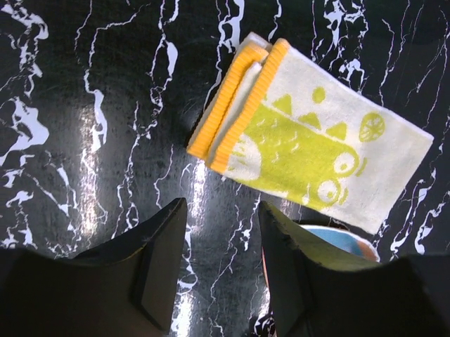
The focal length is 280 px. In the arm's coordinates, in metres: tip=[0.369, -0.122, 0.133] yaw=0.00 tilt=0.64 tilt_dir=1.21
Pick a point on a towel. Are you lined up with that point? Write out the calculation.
Towel: pixel (306, 142)
Going straight down, the gripper lands at: (190, 157)
Gap right in the image ≈ 0.113 m
Gap up in the image ≈ 0.015 m
Image right, in the arm's axes = (cos(yaw), sin(yaw)) = (cos(0.00), sin(0.00)) = (1.000, 0.000)
Image up, in the arm's axes = (-sin(yaw), cos(yaw)) = (0.000, 1.000)
Move = gap right × image right + gap up × image up = 0.113 × (1.000, 0.000) + 0.015 × (0.000, 1.000) = (0.113, 0.015) m
New position = tip + move = (0.369, -0.122) + (0.113, 0.015) = (0.482, -0.107) m
Length of the move = √(0.113² + 0.015²) = 0.114 m
Lined up (within 0.02 m)? 0.114 ≥ 0.02, so no
